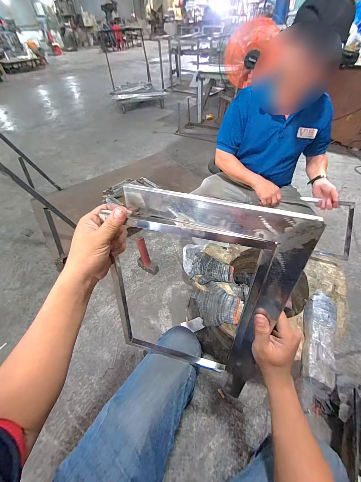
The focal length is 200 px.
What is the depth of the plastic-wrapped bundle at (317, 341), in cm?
61.7
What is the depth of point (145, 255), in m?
1.160
